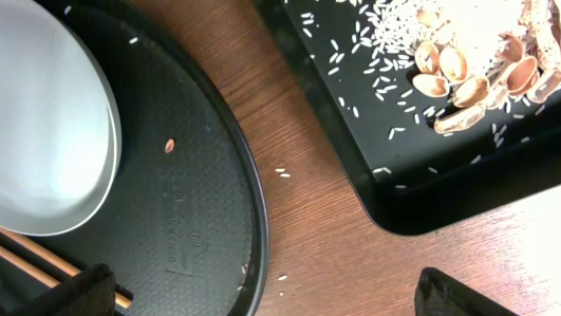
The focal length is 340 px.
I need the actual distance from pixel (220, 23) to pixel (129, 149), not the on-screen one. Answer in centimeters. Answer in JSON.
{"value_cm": 12}
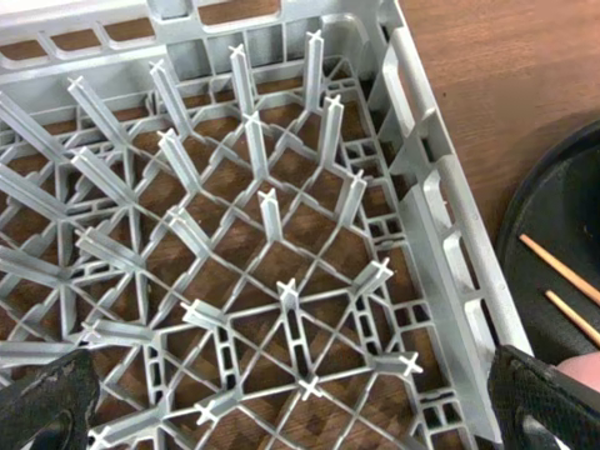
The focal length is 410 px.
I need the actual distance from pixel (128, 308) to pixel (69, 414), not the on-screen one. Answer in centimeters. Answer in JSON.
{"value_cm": 23}
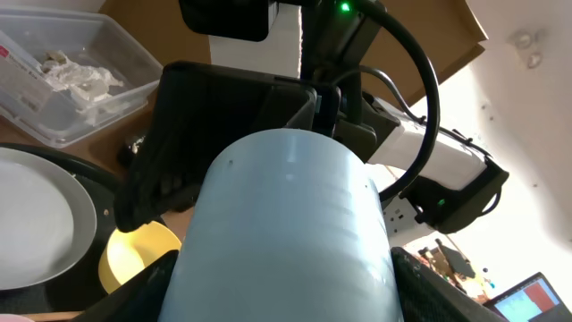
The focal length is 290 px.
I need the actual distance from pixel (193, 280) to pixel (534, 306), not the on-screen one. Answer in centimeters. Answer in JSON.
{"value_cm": 148}
